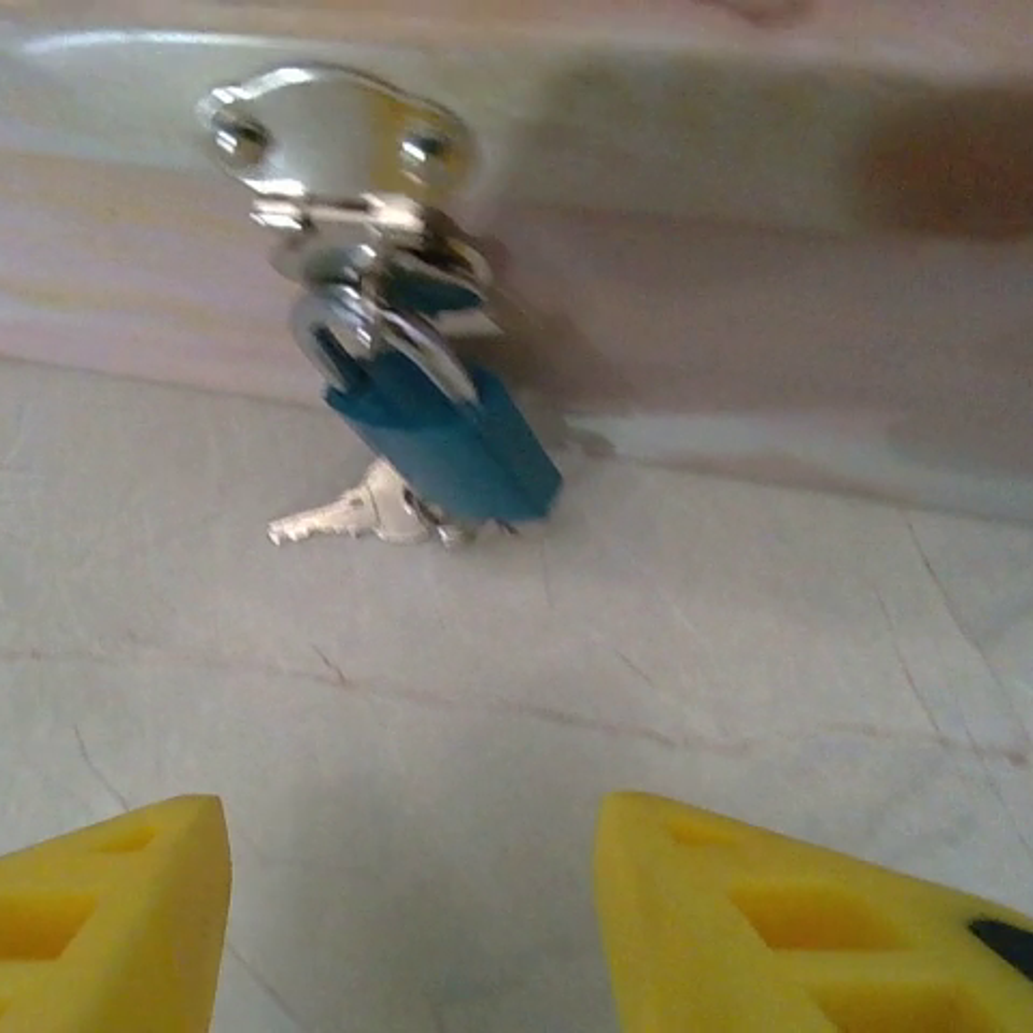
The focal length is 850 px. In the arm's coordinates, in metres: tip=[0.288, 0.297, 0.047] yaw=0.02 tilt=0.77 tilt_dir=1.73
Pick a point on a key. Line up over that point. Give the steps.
Key: at (373, 506)
Spot straight below the gripper: (440, 823)
Error right in the picture ≈ -0.009 m
Error up in the picture ≈ 0.050 m
Picture right, in the arm's axes = (cos(yaw), sin(yaw)) = (cos(0.02), sin(0.02)) = (1.000, 0.020)
Picture up, in the arm's axes = (-sin(yaw), cos(yaw)) = (-0.020, 1.000)
Move = error right × picture right + error up × picture up = -0.009 × (1.000, 0.020) + 0.050 × (-0.020, 1.000) = (-0.010, 0.050) m
New position = tip + move = (0.288, 0.297) + (-0.010, 0.050) = (0.278, 0.347) m
Length of the move = √((-0.010)² + 0.050²) = 0.051 m
Already lined up (within 0.02 m)? 0.051 ≥ 0.02, so no
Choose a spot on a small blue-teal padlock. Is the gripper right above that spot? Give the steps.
Small blue-teal padlock: at (440, 418)
Spot straight below the gripper: (440, 823)
Error right in the picture ≈ 0.006 m
Error up in the picture ≈ 0.047 m
Picture right, in the arm's axes = (cos(yaw), sin(yaw)) = (cos(0.02), sin(0.02)) = (1.000, 0.020)
Picture up, in the arm's axes = (-sin(yaw), cos(yaw)) = (-0.020, 1.000)
Move = error right × picture right + error up × picture up = 0.006 × (1.000, 0.020) + 0.047 × (-0.020, 1.000) = (0.005, 0.047) m
New position = tip + move = (0.288, 0.297) + (0.005, 0.047) = (0.293, 0.344) m
Length of the move = √(0.005² + 0.047²) = 0.047 m
Lined up (within 0.02 m)? 0.047 ≥ 0.02, so no
